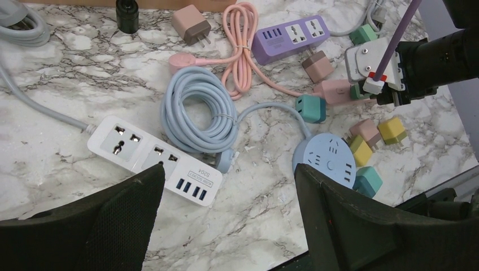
Prompt: Seen by the camera, which item is not farther right, the white power strip at <120, 142> or the teal plug at <310, 104>?
A) the white power strip B) the teal plug
Response: A) the white power strip

Prompt: If both were the same real size, which would look smaller in the photo: the yellow plug at <391, 128> or the white power strip at <120, 142>?
A) the white power strip B) the yellow plug
Response: B) the yellow plug

Prompt: If you guide a person facing the camera toward the white power strip at <120, 142> by clock directions, with 12 straight ahead, is it closer to 9 o'clock or 3 o'clock?
A) 9 o'clock B) 3 o'clock
Response: B) 3 o'clock

